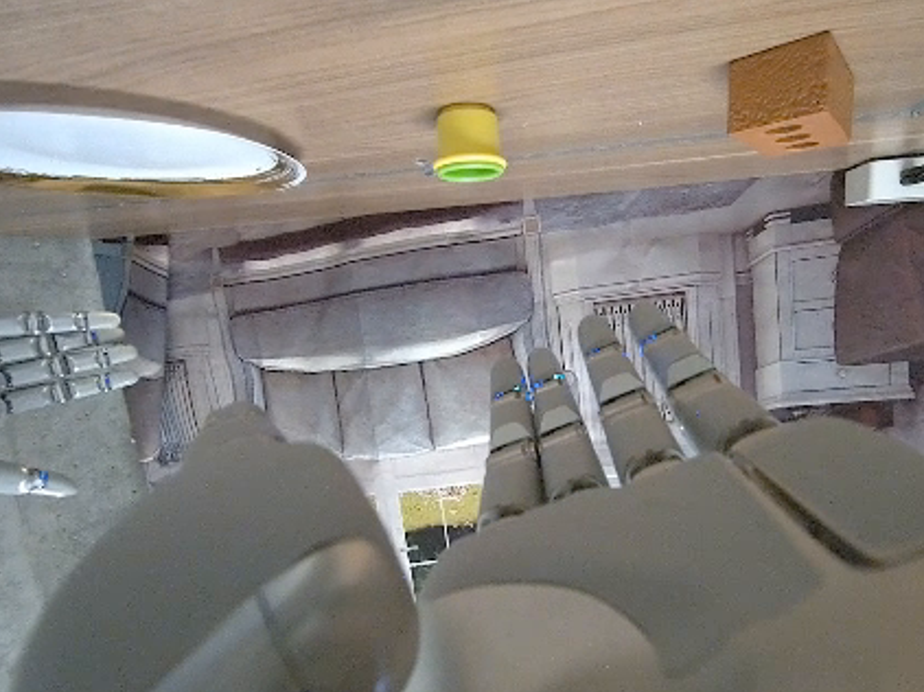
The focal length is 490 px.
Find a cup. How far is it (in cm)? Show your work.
Location: (469, 141)
Edges: (436, 143), (500, 143)
Span in the image = 500 - 436 = 64 px
Physical span ≈ 4.6 cm
Depth = focal length * physical span / span in the image = 490 * 4.6 / 64 = 35.2 cm
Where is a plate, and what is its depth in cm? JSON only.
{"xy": [75, 145], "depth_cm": 37.1}
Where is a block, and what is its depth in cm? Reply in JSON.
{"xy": [789, 93], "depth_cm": 28.9}
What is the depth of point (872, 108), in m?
0.423
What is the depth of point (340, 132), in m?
0.389
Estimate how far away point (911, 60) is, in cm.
32.2
